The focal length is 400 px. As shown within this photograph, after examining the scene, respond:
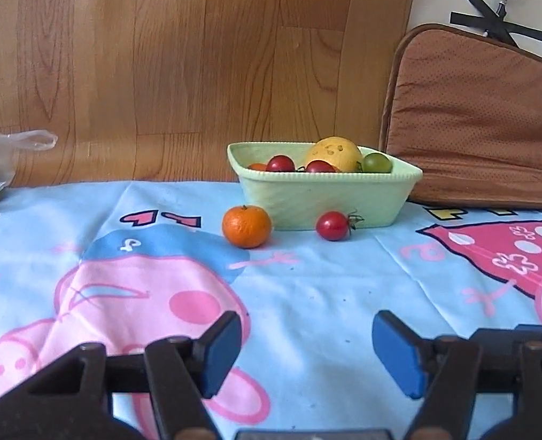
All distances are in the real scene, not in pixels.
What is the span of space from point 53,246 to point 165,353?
0.806 ft

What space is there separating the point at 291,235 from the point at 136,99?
295 millimetres

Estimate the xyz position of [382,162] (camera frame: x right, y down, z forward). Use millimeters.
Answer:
(116, -61, 404)

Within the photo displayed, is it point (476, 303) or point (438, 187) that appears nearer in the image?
point (476, 303)

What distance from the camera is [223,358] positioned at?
121 mm

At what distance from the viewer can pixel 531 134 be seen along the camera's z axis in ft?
1.79

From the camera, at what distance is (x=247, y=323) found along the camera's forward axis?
0.720 feet

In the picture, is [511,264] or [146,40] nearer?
[511,264]

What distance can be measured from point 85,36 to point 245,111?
9.44 inches

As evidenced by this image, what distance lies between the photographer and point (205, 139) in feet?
1.69

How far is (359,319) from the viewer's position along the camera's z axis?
0.735 ft

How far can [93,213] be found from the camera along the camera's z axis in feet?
1.19

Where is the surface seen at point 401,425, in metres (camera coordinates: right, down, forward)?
(0.055, 0.090, 0.151)

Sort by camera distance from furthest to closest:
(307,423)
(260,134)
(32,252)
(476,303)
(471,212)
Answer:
(260,134) → (471,212) → (32,252) → (476,303) → (307,423)

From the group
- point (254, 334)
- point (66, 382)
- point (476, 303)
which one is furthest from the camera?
point (476, 303)

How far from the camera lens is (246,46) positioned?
1.527ft

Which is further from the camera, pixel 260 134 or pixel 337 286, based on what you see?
pixel 260 134

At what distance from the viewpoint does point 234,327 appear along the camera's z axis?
0.14 meters

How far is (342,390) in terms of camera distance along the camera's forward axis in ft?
0.57

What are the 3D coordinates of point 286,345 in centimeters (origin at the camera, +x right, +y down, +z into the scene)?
(0.8, 6.6, 20.3)

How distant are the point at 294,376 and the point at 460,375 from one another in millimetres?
115

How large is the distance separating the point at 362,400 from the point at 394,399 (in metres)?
0.02

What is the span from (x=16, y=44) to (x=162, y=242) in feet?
1.26
